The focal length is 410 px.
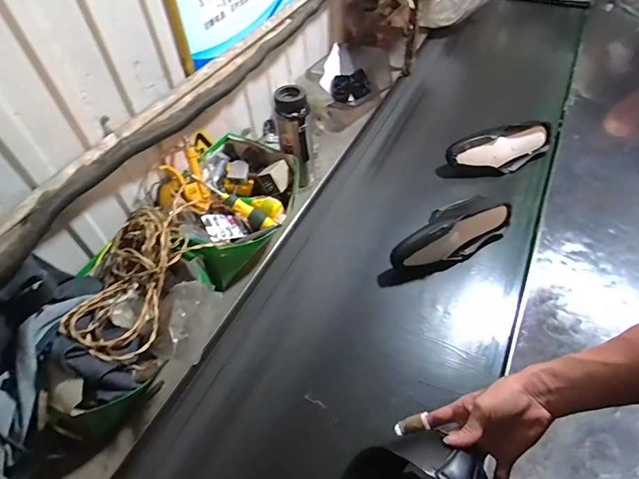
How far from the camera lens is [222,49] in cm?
85.2

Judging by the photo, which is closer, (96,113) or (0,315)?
(0,315)

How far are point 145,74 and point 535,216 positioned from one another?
882 mm

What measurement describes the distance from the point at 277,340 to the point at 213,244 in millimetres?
225

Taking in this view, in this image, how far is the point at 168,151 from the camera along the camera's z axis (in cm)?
84.4

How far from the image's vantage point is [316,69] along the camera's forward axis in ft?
4.27

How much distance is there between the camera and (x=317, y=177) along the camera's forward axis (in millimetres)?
1087

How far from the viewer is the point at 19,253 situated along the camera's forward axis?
553mm

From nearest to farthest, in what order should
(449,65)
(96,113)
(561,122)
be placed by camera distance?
(96,113) → (561,122) → (449,65)

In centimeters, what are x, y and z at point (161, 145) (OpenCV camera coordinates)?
(-32.3, -19.1, 82.6)

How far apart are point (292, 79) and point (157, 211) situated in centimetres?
67.1

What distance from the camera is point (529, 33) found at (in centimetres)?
148.3

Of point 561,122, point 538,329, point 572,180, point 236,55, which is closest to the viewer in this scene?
point 538,329

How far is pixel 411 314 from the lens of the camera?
0.83 metres

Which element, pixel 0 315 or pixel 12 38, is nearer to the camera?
pixel 12 38

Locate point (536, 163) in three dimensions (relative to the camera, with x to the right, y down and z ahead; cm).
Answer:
(58.0, -20.4, 108.4)

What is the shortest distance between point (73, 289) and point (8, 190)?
0.21 metres

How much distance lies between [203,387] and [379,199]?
2.128 ft

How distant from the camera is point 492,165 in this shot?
1.07m

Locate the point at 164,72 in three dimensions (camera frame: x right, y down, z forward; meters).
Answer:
(-0.293, -0.317, 0.767)

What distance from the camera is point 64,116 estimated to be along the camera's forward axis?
610mm

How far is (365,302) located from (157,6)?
671mm

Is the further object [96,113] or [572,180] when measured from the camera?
[572,180]
